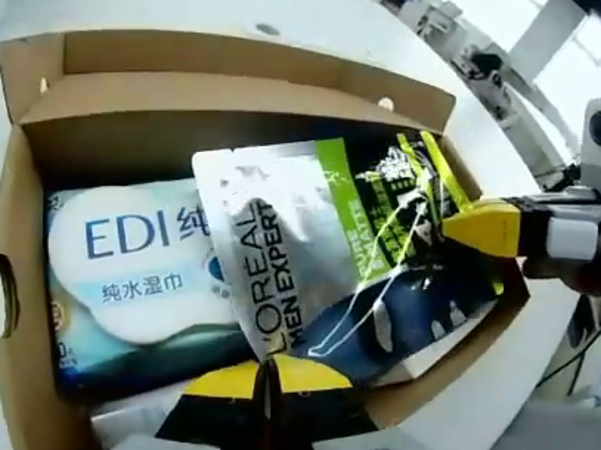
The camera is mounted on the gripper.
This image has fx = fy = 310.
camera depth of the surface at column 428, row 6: 343.0 cm
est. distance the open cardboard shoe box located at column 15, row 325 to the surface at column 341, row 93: 33.6 cm
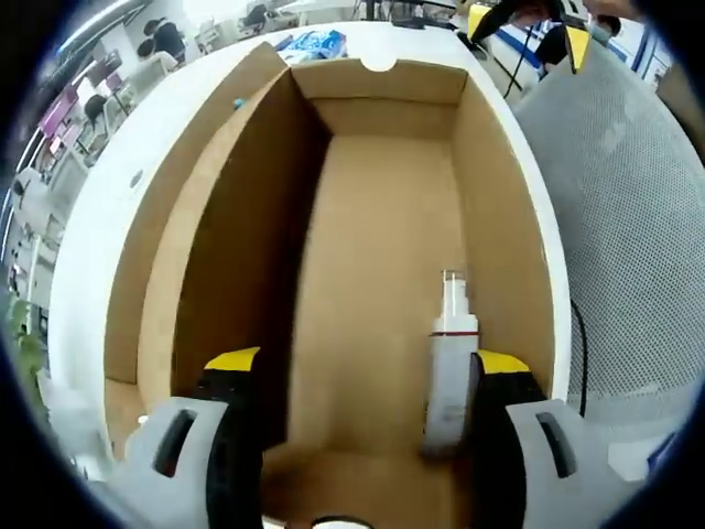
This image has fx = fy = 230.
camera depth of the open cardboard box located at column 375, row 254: 17.4 cm
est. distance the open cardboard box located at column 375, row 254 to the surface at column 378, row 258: 0.4 cm
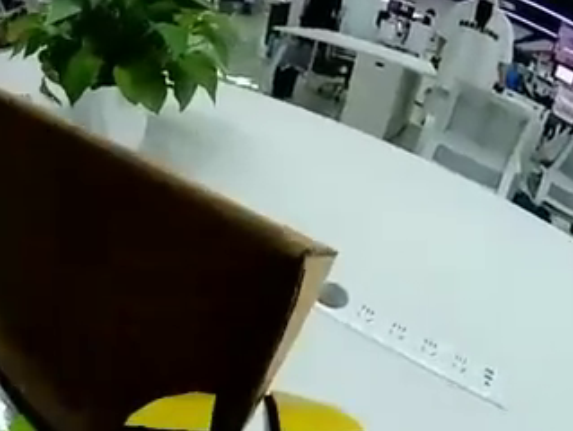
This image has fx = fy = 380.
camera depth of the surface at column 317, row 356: 35.1 cm
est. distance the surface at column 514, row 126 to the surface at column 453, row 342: 166.1 cm
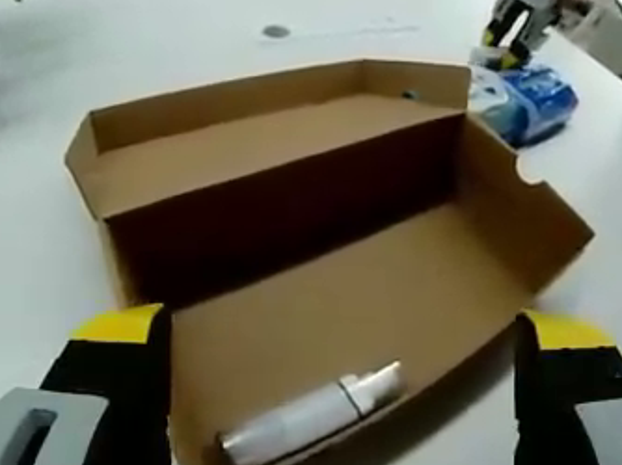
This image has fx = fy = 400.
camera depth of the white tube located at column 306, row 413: 21.5 cm
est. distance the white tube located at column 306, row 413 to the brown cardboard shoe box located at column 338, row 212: 15.8 cm
